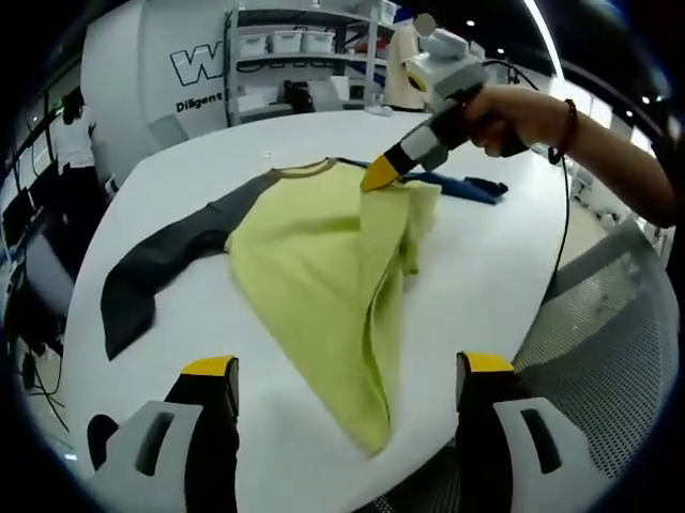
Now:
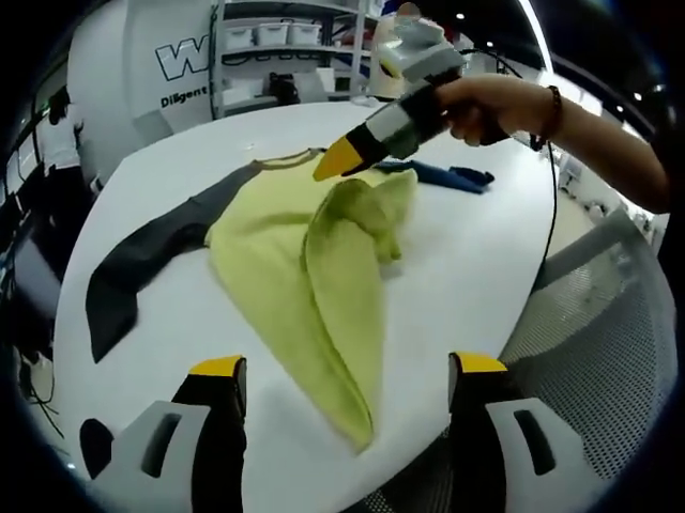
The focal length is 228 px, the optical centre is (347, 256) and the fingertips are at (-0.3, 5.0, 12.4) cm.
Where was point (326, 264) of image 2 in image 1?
[350, 275]
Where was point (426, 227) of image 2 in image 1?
[442, 238]
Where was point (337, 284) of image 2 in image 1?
[358, 294]
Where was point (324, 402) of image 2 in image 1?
[340, 408]
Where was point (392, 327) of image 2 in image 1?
[410, 336]
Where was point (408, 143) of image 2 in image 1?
[436, 159]
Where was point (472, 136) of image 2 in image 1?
[492, 147]
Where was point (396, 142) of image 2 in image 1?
[427, 159]
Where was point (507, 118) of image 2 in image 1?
[527, 131]
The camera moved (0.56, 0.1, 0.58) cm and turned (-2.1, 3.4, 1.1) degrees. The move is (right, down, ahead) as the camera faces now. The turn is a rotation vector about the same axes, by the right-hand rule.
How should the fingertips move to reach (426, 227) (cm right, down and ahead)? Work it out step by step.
Match in image 1: (442, 238)
Lens distortion: small
Corrected for the turn = (442, 238) rotated by (2.1, -3.4, -1.1) degrees = (426, 228)
Disparity in y = 228 - 227 = 1 px, too small to triangulate
Depth by eye: about 28.1 cm
Right of the camera: about 10.2 cm
Down from the camera: about -3.8 cm
From the fingertips = (right, down, depth) - fingertips = (10.2, -3.8, 28.1) - (-0.3, 5.0, 12.4) = (10.5, -8.8, 15.7) cm
Would closing now pinch that exact spot? no
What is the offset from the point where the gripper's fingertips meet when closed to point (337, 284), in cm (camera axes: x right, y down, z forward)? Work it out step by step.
Match in image 1: (358, 294)
Lens distortion: small
Corrected for the turn = (358, 294) rotated by (2.1, -3.4, -1.1) degrees = (345, 285)
Disparity in x = 345 - 337 = 8 px, too small to triangulate
Depth by eye: about 19.7 cm
Right of the camera = (x - centre x) * depth / focal length = (337 - 347) * 19.7 / 228 = -0.9 cm
Down from the camera = (y - centre y) * depth / focal length = (284 - 256) * 19.7 / 228 = 2.4 cm
From the fingertips = (right, down, depth) - fingertips = (-0.9, 2.4, 19.7) - (-0.3, 5.0, 12.4) = (-0.6, -2.6, 7.3) cm
Would closing now pinch that exact spot? no
